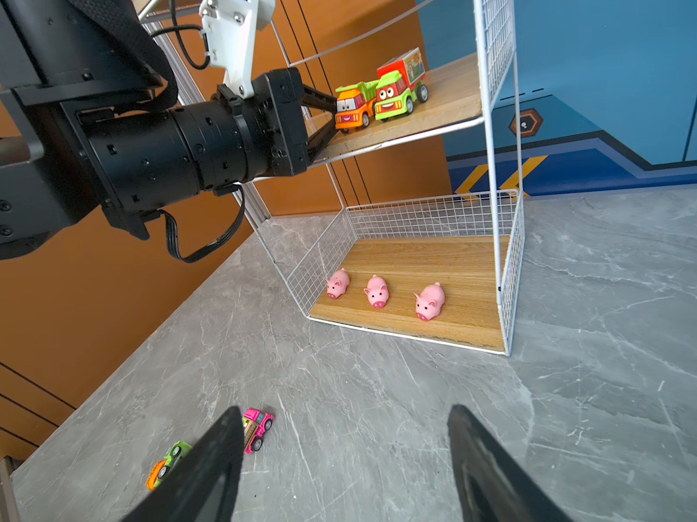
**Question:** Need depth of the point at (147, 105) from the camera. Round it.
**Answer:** About 18 cm

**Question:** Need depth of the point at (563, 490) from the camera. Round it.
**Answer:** About 24 cm

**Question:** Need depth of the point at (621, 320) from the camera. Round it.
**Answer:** About 31 cm

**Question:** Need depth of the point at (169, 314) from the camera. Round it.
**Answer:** About 75 cm

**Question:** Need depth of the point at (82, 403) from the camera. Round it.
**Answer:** About 57 cm

